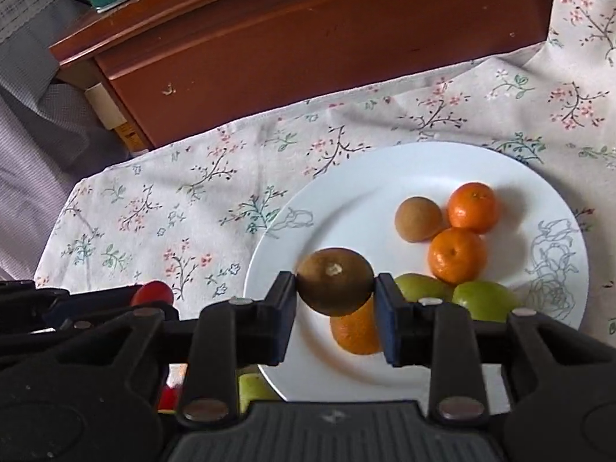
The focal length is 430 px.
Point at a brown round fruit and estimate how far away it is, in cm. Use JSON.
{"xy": [333, 279], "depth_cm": 13.8}
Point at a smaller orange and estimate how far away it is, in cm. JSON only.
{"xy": [455, 253], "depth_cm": 22.4}
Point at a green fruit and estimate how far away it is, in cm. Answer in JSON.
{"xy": [488, 300], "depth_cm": 19.8}
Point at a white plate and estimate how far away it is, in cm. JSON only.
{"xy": [536, 247], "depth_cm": 22.9}
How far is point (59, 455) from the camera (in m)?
0.040
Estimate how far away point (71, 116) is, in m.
0.541
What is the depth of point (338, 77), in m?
0.379
